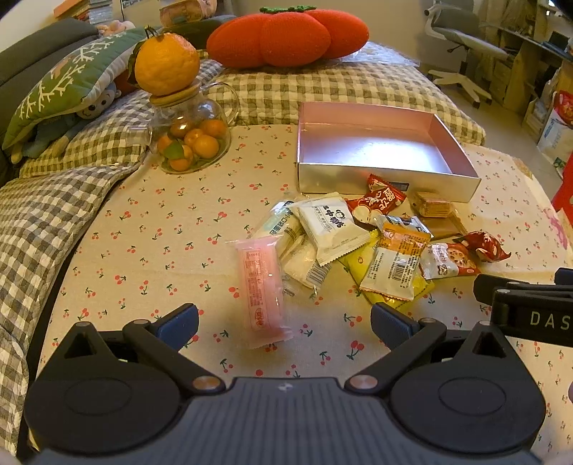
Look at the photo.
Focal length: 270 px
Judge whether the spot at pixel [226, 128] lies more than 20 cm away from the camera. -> Yes.
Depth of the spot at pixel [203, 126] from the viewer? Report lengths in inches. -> 15.1 in.
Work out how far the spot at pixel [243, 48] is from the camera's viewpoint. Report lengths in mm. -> 397 mm.
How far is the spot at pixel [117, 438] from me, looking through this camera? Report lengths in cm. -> 3.4 cm.
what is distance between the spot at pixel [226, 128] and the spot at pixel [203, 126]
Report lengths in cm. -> 3.9 cm.
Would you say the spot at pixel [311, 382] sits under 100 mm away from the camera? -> Yes.
